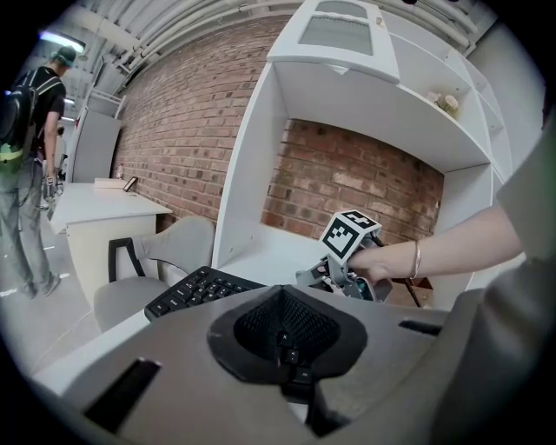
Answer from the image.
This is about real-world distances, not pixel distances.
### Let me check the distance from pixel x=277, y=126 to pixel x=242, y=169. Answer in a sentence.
The segment joining pixel x=277, y=126 and pixel x=242, y=169 has a length of 22.0 cm.

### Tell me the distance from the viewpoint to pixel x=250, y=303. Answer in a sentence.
Pixel x=250, y=303 has a depth from the camera of 7.8 cm.

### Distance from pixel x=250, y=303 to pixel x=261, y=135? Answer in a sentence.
The distance separating pixel x=261, y=135 and pixel x=250, y=303 is roughly 34.2 cm.

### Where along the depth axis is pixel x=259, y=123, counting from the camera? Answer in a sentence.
Pixel x=259, y=123 has a depth from the camera of 25.8 cm.

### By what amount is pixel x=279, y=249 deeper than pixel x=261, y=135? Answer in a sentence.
With pixel x=261, y=135 set to zero depth, pixel x=279, y=249 sits at 18.4 cm.

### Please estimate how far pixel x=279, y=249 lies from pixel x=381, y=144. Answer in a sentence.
The real-world distance between pixel x=279, y=249 and pixel x=381, y=144 is approximately 60.5 cm.

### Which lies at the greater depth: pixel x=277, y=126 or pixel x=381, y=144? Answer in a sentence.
Seen from the camera, of pixel x=277, y=126 and pixel x=381, y=144 the further one is pixel x=381, y=144.

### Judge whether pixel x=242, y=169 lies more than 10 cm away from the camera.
Yes

